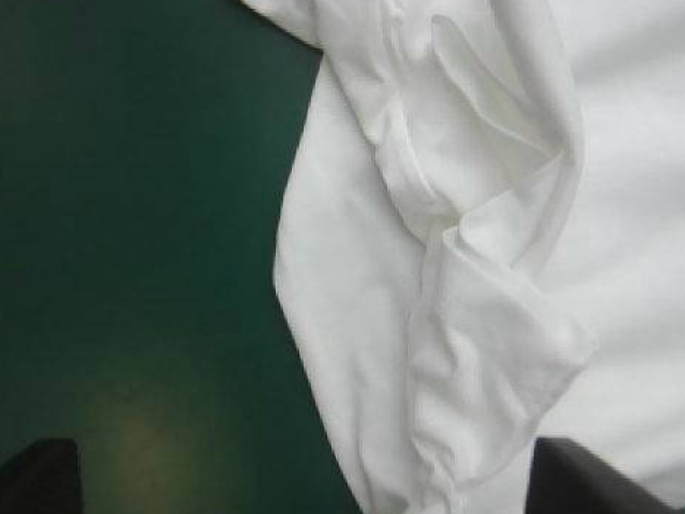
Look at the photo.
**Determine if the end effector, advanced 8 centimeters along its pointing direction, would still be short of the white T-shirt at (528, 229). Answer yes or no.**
Yes

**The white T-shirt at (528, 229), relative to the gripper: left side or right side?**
Right

